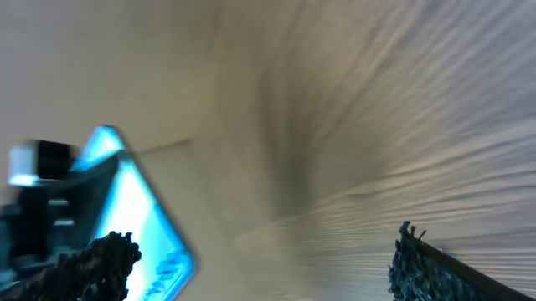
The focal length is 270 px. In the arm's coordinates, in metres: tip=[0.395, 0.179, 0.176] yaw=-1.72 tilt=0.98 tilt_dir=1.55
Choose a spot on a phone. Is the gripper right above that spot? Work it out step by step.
Phone: pixel (132, 211)
Where the gripper would land: (495, 123)
Offset right in the picture ≈ -0.133 m
Offset up in the picture ≈ -0.070 m
Picture right, in the arm's axes = (cos(yaw), sin(yaw)) = (cos(-1.72), sin(-1.72)) = (-0.149, -0.989)
Picture up, in the arm's axes = (-sin(yaw), cos(yaw)) = (0.989, -0.149)
Move = offset right × picture right + offset up × picture up = -0.133 × (-0.149, -0.989) + (-0.070) × (0.989, -0.149) = (-0.049, 0.142) m
New position = tip + move = (0.395, 0.179) + (-0.049, 0.142) = (0.346, 0.321) m
Distance to move = √((-0.049)² + 0.142²) = 0.150 m
Lined up (within 0.02 m)? 0.150 ≥ 0.02, so no
